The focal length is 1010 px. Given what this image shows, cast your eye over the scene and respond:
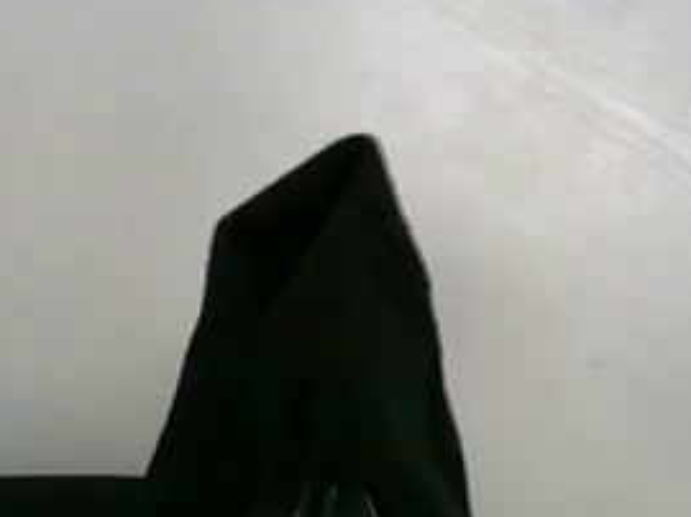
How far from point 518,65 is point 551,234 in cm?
7.0

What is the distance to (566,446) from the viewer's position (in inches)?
16.21

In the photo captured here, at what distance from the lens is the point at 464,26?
0.424 metres

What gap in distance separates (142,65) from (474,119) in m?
0.141

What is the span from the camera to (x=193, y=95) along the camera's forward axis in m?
0.431

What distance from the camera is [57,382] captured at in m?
0.431

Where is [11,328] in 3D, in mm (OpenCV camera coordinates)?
(-144, 31, 434)

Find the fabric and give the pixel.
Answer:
(323, 334)

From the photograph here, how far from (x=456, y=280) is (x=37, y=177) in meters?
0.183

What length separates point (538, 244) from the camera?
1.366 feet

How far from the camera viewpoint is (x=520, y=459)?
16.26 inches

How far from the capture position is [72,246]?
17.04 inches

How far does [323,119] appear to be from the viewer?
42.6cm

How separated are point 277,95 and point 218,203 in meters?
0.051

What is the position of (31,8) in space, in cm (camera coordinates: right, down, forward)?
(-13.2, -10.4, 43.9)
